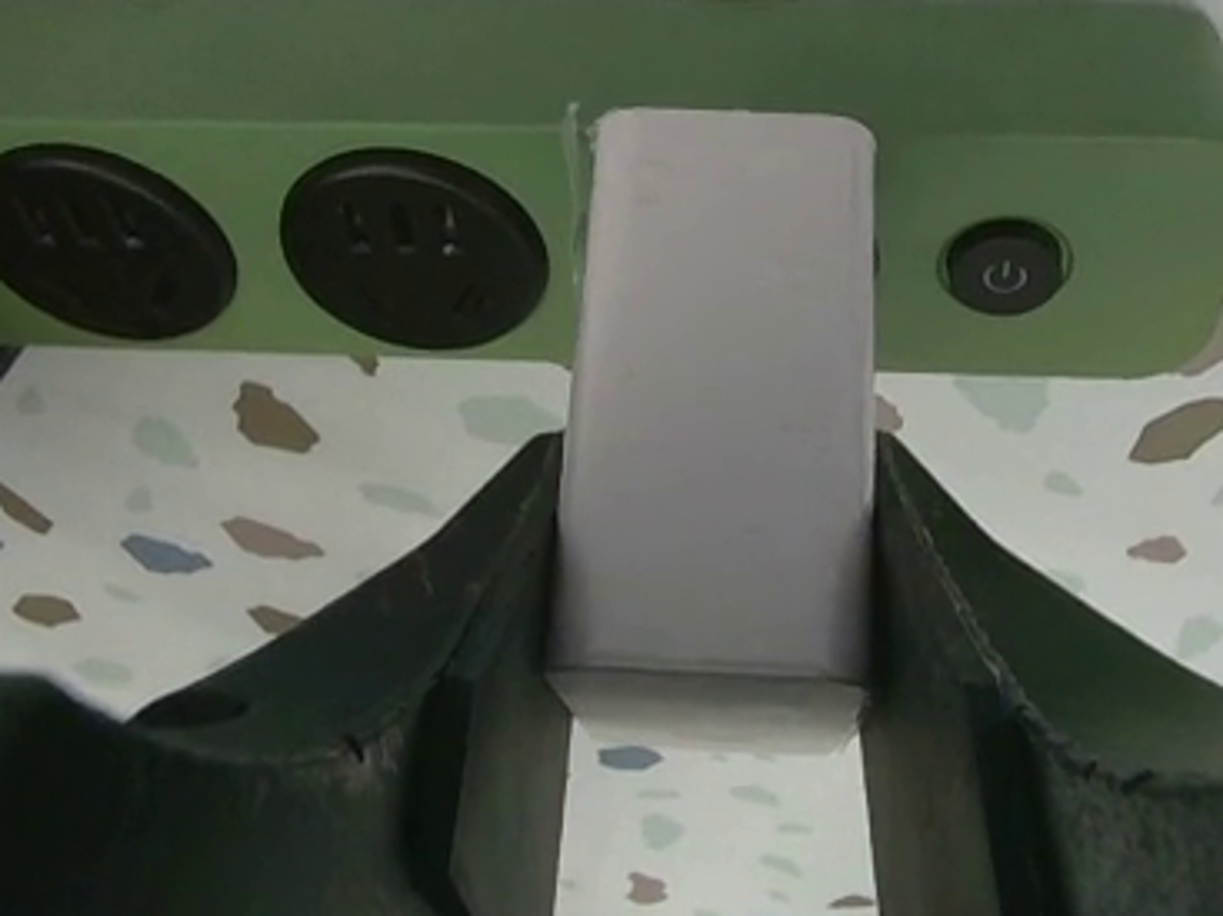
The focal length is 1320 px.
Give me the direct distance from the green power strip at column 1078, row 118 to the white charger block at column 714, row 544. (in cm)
7.8 centimeters
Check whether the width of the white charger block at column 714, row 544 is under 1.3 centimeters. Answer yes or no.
no
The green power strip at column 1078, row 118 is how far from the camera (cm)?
16.3 centimeters
